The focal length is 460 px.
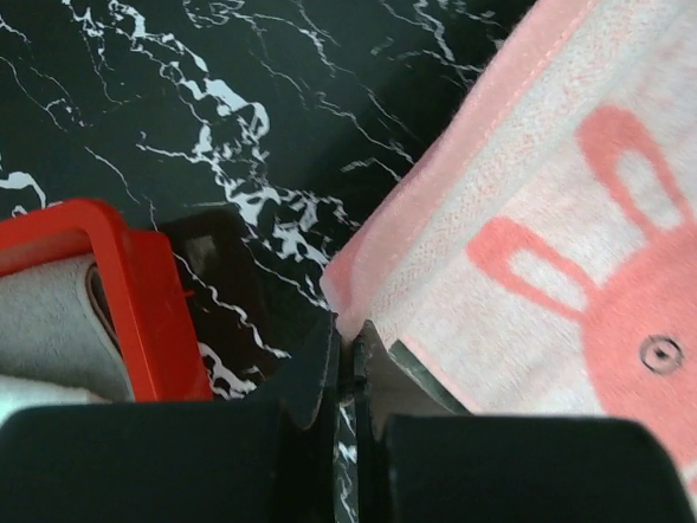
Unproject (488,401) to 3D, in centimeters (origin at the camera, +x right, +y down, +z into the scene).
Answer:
(8.3, 8.4, 27.1)

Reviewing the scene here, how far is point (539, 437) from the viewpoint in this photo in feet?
0.105

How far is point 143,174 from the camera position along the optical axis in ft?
0.998

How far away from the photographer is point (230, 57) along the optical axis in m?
0.287

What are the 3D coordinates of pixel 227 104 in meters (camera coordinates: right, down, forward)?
(-0.075, -0.097, 0.289)

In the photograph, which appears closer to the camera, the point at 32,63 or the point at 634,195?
the point at 634,195

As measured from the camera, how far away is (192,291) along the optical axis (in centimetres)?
30.1

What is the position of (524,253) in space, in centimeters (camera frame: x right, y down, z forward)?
(10.0, -0.4, 26.0)

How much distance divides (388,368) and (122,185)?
0.272 m

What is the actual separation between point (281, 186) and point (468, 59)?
131mm

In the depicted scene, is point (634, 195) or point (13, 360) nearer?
point (634, 195)

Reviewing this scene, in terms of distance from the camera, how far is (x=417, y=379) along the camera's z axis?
0.914 ft

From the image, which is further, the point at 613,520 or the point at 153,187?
the point at 153,187

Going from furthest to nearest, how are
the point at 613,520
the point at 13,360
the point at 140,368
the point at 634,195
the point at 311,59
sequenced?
the point at 13,360, the point at 311,59, the point at 634,195, the point at 140,368, the point at 613,520

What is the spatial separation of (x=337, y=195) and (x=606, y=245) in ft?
0.508

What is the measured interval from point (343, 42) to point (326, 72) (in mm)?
20

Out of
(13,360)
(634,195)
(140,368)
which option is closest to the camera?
(140,368)

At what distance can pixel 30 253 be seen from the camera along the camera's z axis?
10.27 inches

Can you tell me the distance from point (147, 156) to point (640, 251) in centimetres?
30.3

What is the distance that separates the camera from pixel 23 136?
320 mm

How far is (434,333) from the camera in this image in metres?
0.274

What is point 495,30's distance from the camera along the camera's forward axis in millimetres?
256

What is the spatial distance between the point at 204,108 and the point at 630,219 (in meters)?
0.259
